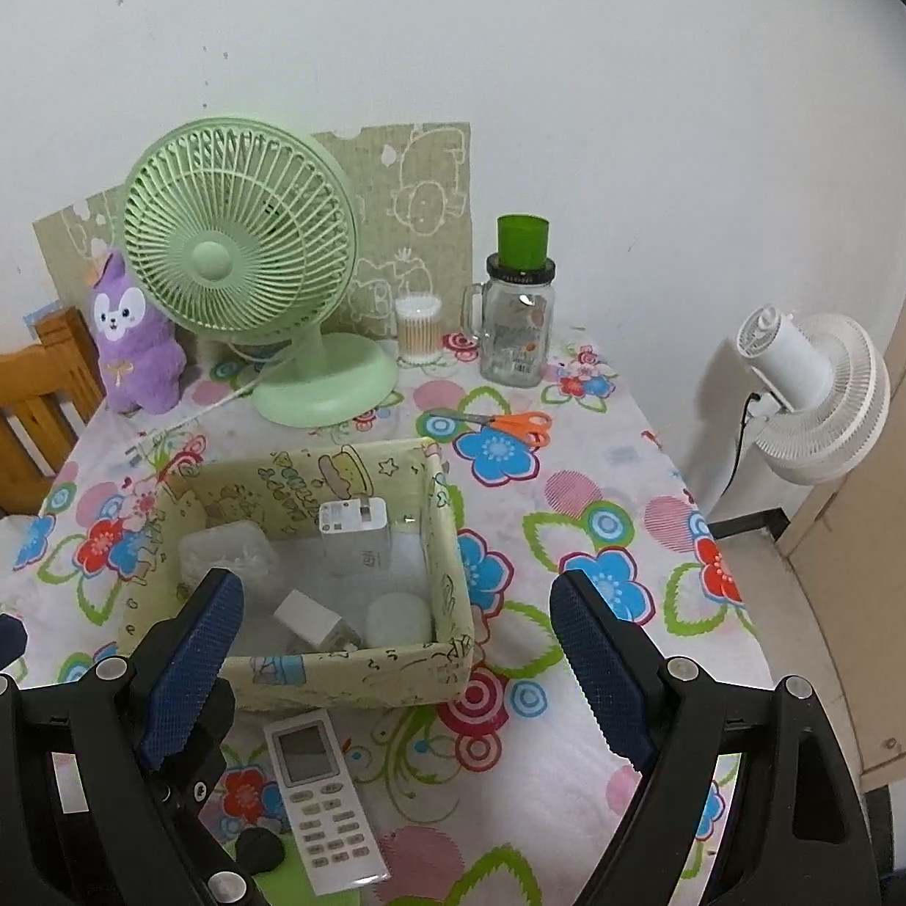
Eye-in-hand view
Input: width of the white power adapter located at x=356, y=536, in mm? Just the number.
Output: 46
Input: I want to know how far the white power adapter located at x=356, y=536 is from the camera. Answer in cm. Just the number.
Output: 30.1
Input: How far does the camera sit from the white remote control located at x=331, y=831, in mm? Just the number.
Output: 187
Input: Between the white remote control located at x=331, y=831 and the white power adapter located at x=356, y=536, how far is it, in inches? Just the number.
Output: 7.6
